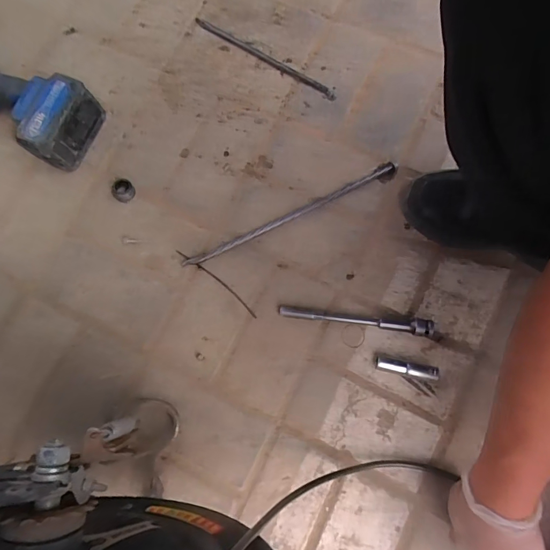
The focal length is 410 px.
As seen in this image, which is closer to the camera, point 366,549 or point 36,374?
point 366,549

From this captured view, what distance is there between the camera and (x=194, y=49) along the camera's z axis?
25.22 inches

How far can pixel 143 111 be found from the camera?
625 millimetres

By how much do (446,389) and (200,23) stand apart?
65.8 centimetres

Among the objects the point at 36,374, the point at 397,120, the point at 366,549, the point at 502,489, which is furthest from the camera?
the point at 397,120

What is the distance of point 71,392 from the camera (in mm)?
546

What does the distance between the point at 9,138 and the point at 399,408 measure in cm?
67.9

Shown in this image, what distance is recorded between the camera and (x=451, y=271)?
0.563m

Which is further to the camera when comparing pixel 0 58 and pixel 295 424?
pixel 0 58

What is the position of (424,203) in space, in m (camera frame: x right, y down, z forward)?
(0.194, -0.092, 0.527)

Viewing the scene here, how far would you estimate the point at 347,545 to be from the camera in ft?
1.637

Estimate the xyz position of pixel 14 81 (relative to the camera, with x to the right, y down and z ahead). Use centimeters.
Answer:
(-37.6, -27.9, 58.6)

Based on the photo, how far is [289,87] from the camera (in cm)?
62.0

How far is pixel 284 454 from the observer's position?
0.524 metres

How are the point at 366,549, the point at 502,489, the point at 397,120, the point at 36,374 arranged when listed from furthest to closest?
the point at 397,120, the point at 36,374, the point at 366,549, the point at 502,489

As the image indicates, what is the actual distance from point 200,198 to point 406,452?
0.444 metres

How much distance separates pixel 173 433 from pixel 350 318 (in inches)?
10.93

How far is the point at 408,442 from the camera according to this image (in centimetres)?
52.0

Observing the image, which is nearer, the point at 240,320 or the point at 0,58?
the point at 240,320

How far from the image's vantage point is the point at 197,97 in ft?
2.052

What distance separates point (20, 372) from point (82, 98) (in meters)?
0.381

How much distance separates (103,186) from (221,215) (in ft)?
0.597

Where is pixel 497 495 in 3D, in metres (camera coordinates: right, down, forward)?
(0.199, 0.197, 0.364)
